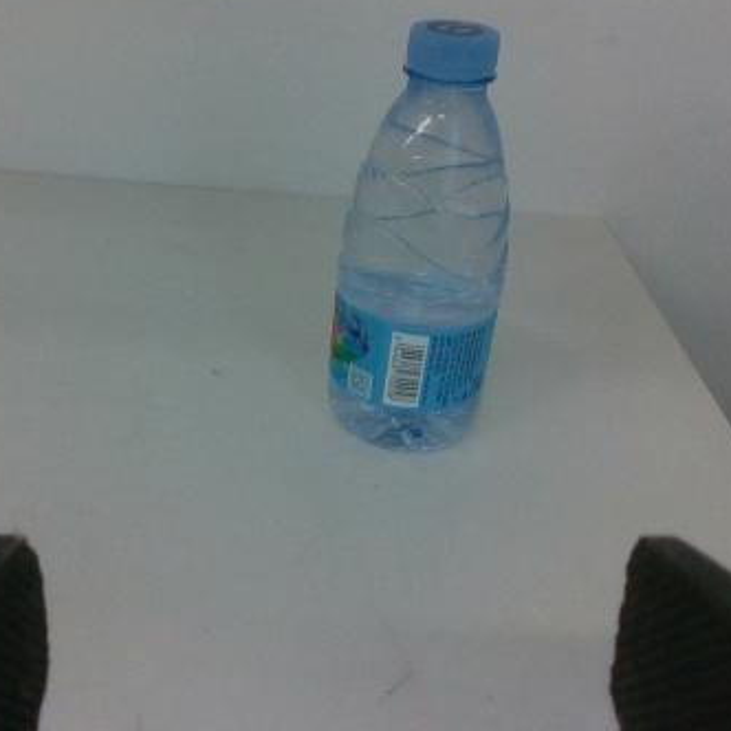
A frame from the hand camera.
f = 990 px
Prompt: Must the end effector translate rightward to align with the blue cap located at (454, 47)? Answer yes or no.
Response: Yes

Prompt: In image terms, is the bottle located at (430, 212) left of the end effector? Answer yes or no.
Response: No

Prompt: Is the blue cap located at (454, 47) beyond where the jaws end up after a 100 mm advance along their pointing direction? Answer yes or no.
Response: Yes

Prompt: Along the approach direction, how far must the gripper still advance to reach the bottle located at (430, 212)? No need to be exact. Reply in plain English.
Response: Along the gripper's pointing direction, the bottle located at (430, 212) lies ahead of the fingertips by 26 cm.

